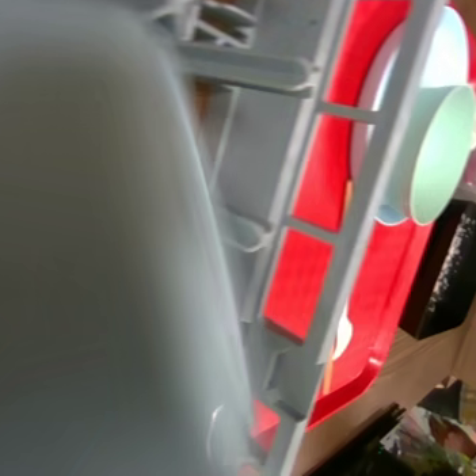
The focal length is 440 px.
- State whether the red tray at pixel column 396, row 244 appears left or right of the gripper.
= right
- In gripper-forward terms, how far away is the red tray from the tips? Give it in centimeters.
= 35.8
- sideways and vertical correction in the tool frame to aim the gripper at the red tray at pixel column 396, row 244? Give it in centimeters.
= right: 12.6 / down: 15.2
